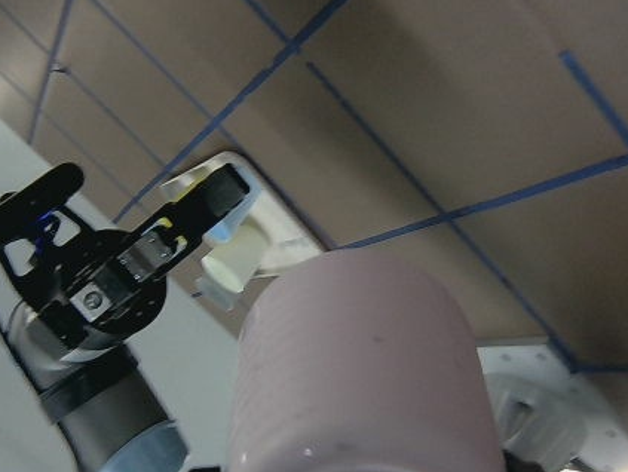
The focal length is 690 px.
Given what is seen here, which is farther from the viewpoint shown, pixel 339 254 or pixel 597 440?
pixel 597 440

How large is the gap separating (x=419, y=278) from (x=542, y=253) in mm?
534

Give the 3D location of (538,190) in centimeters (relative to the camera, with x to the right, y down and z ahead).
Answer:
(20.1, -4.0, 62.0)

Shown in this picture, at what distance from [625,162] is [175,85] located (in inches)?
21.95

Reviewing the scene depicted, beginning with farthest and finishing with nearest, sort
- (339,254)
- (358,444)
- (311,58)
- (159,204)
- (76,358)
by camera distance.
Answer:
(159,204) > (311,58) > (76,358) > (339,254) > (358,444)

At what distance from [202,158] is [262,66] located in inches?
11.28

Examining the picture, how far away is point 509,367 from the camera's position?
870 millimetres

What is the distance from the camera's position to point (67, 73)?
1065 mm

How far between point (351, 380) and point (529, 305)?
66.3 centimetres

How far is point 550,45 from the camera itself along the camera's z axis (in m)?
0.500

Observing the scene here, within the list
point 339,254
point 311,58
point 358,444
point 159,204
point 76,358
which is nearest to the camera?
point 358,444

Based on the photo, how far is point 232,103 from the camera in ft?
2.723

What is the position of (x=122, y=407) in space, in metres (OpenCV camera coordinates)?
(-0.143, 0.128, 0.512)

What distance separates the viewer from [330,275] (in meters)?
0.183

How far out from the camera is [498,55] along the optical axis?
0.535m

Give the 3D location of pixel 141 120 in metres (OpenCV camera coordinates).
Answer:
(-0.254, -0.170, 1.023)

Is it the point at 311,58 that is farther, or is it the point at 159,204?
the point at 159,204

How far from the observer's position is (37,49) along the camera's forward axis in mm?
1065

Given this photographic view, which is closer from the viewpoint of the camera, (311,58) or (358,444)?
(358,444)

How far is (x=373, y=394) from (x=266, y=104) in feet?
2.206

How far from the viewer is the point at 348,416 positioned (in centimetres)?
13.7

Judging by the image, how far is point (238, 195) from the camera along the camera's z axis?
40.9 cm

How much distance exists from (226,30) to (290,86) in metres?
0.088
